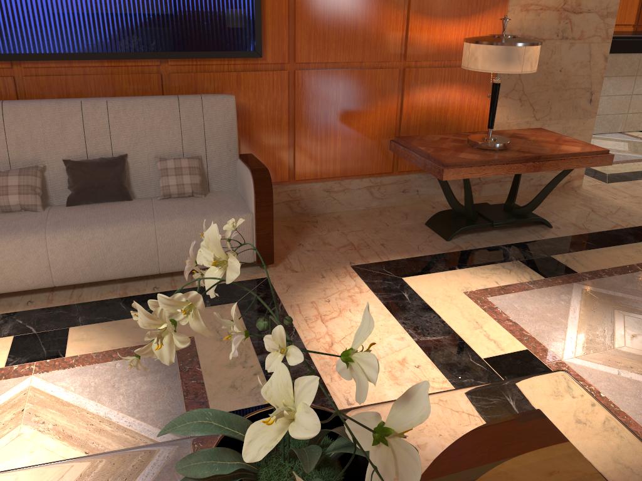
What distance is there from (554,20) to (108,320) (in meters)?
3.72

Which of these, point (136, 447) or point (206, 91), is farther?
point (206, 91)

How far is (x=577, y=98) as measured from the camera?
4.49 m

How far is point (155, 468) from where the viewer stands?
1260 mm

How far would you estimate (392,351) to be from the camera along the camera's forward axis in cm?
253

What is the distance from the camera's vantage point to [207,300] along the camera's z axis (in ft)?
9.56

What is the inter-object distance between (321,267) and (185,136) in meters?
1.11

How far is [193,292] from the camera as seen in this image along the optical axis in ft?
2.77

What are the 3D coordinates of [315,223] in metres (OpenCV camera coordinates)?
(-0.04, 0.04, 3.93)

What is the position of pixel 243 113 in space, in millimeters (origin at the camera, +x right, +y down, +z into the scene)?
(-504, -681, 3613)

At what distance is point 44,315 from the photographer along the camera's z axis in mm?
2746

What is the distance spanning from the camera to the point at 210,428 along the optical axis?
3.30 ft

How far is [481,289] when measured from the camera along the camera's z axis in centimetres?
309

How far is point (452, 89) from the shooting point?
405cm

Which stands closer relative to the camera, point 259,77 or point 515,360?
point 515,360

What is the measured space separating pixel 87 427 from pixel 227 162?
175 cm

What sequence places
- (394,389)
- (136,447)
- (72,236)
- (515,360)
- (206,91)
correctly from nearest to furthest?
(136,447) < (394,389) < (515,360) < (72,236) < (206,91)

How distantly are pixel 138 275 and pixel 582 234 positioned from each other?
292 cm

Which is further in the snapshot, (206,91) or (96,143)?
(206,91)

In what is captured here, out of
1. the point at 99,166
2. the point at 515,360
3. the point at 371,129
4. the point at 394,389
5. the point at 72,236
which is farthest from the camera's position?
the point at 371,129

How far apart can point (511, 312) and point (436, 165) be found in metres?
0.96

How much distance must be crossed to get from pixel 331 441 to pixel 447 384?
131 centimetres

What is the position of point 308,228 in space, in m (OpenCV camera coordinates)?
(-0.08, 0.07, 3.83)
